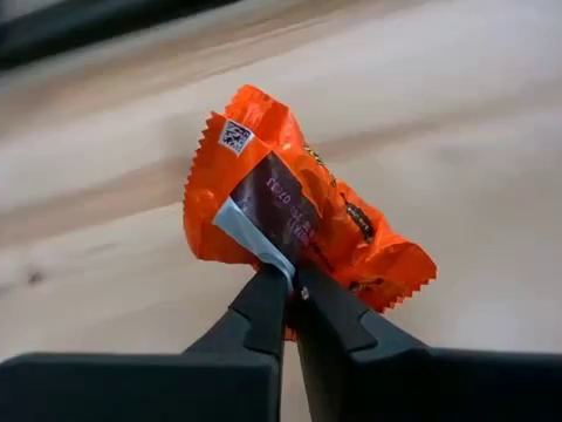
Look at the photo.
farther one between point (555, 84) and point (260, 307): Point (555, 84)
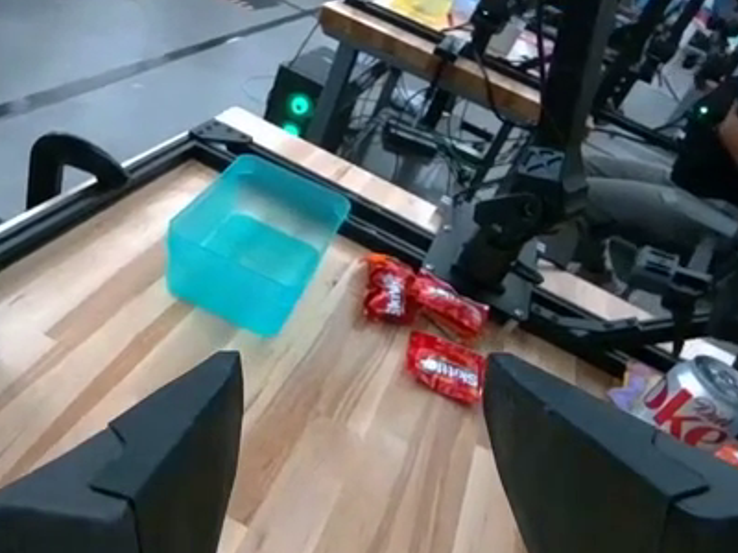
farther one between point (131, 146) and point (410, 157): Point (410, 157)
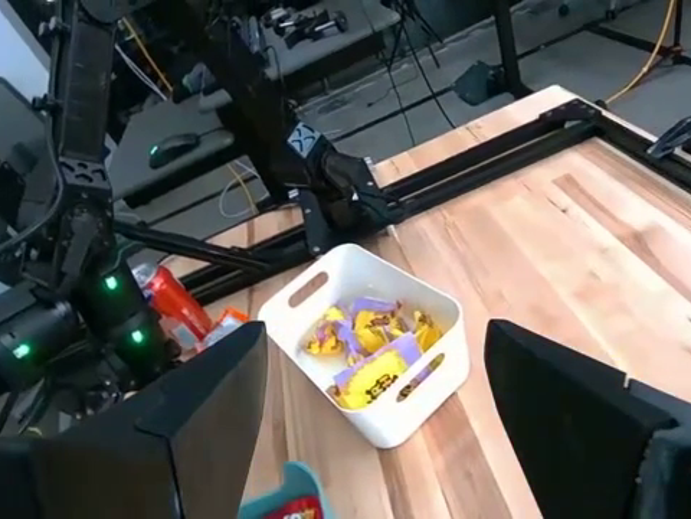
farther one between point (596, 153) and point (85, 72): Point (596, 153)
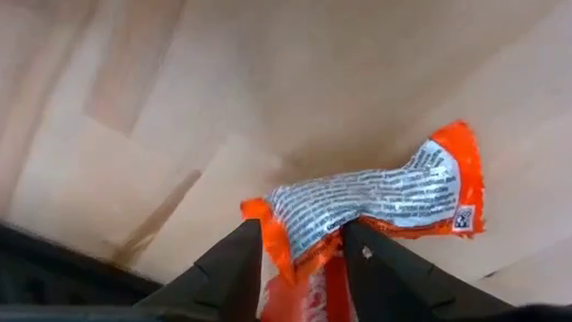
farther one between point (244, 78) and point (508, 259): Point (508, 259)
